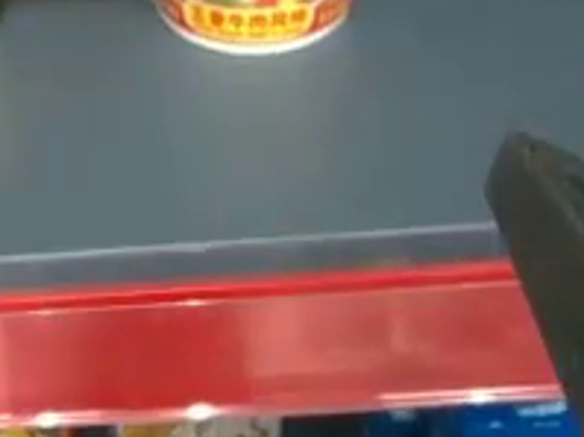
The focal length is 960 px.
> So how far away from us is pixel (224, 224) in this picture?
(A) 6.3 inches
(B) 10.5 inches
B
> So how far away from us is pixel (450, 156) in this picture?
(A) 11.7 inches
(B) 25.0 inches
A
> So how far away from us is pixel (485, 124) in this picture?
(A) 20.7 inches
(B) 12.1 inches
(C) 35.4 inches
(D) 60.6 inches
B
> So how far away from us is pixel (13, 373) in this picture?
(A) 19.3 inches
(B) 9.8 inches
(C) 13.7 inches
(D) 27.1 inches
B
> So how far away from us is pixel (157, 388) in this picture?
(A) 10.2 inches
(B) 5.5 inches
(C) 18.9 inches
A
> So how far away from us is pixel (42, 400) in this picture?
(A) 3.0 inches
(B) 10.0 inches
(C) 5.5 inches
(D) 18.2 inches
B
